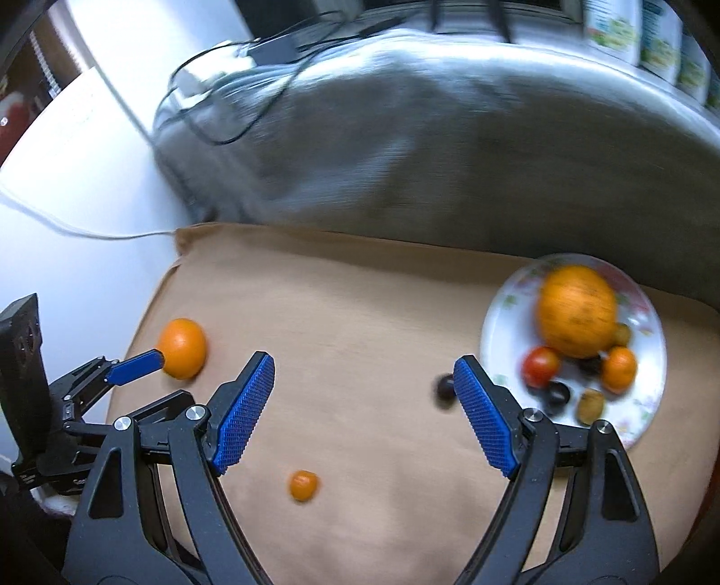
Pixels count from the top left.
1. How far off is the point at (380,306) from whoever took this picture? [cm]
26.4
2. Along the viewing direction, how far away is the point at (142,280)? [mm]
361
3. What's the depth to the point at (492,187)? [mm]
173
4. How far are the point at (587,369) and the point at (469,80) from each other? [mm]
221
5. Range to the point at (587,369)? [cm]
15.6
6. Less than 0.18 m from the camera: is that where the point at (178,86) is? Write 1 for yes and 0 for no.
0
